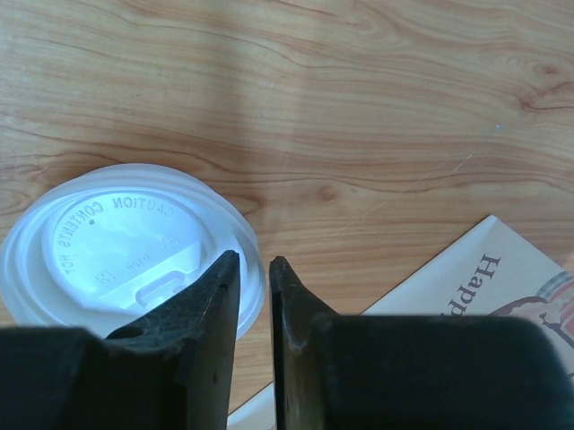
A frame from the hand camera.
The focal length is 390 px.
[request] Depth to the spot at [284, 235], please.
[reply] 17.7 cm
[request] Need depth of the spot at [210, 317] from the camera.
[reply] 8.4 cm
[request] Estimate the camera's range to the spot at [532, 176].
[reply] 20.2 cm
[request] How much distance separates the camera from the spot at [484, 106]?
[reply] 16.7 cm
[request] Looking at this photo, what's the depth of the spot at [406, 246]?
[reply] 20.5 cm
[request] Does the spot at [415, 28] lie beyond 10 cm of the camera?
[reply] Yes
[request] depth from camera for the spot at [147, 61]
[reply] 11.8 cm
